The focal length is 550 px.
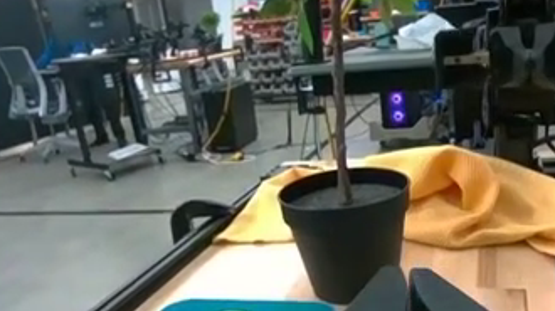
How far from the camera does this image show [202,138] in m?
4.613

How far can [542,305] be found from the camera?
44.6cm

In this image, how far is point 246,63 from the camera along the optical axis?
5.313 meters

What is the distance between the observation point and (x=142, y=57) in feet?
15.384

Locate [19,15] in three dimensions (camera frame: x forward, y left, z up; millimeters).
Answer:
(5157, 2201, 1194)

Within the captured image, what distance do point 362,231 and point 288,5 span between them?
20.4cm

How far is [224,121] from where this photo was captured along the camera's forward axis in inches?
177.45

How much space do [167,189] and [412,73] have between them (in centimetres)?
271.7

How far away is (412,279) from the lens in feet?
0.311

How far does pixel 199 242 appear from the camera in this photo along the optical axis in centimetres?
69.3

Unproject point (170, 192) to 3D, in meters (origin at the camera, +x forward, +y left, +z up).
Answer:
(3.614, 0.668, -0.243)

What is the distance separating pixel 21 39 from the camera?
5170 millimetres

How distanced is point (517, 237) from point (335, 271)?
0.213 metres

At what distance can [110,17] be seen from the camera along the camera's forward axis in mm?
4836

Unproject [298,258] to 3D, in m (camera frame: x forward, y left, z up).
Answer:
(0.624, -0.025, -0.118)

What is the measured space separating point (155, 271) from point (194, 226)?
17.0 cm

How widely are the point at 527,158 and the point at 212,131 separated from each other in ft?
12.864
